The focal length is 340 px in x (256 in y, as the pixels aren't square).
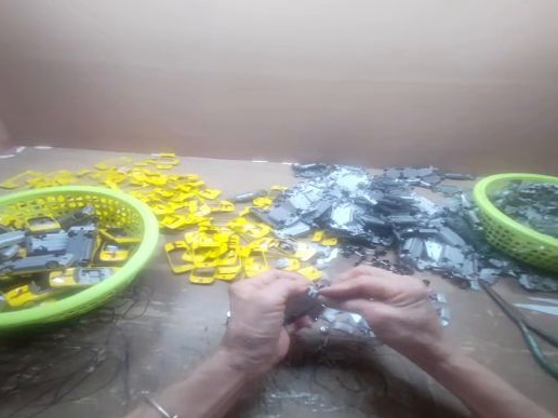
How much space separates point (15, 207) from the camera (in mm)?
383

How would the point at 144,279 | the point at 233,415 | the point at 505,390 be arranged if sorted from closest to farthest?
the point at 505,390 < the point at 233,415 < the point at 144,279

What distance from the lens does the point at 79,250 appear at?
1.120ft

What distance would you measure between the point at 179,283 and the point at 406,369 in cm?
25.6

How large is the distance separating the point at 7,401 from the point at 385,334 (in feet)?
1.029

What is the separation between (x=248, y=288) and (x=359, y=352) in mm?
148

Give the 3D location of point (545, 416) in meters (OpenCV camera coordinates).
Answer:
(0.178, 0.185, 0.228)

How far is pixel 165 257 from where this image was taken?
1.357 feet

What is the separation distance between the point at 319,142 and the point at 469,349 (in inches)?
18.98

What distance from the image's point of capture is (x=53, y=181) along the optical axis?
0.537 m

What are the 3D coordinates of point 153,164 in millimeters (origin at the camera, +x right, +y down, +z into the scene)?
(-234, -112, 631)

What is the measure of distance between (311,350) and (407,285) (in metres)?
0.135

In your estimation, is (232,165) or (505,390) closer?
(505,390)

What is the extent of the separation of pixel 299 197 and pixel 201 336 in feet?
0.939

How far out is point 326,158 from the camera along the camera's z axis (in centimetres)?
67.5

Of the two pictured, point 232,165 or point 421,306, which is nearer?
point 421,306

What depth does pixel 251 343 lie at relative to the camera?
242 millimetres

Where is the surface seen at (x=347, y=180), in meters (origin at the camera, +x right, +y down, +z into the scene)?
(0.102, -0.056, 0.522)

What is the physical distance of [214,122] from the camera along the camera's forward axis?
63.0cm

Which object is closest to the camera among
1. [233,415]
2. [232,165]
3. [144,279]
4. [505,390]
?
[505,390]

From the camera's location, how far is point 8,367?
281 mm

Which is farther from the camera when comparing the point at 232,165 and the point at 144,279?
the point at 232,165

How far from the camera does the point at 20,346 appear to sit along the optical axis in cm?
29.7
